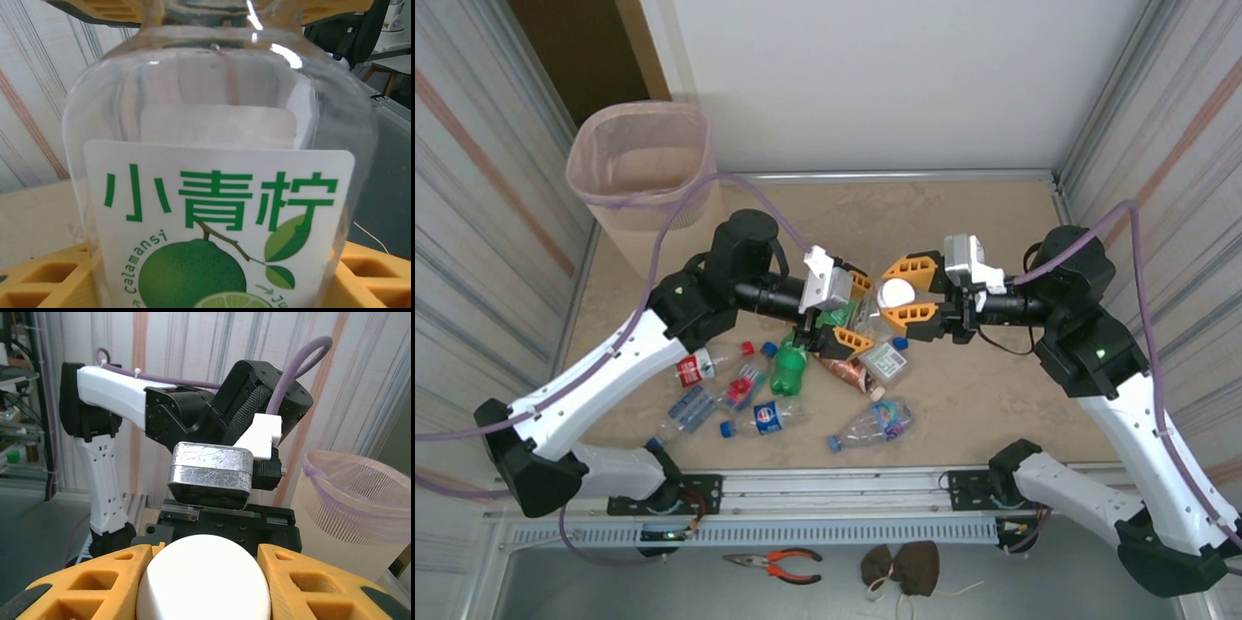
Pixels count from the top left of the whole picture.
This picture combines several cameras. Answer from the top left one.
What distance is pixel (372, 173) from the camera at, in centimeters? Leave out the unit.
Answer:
57
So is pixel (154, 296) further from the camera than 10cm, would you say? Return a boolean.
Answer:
false
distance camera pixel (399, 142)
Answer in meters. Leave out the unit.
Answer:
0.64
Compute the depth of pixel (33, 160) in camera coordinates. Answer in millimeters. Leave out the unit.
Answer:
695
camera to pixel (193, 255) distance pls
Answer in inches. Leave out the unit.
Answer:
2
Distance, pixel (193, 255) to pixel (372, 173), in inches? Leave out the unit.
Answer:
26
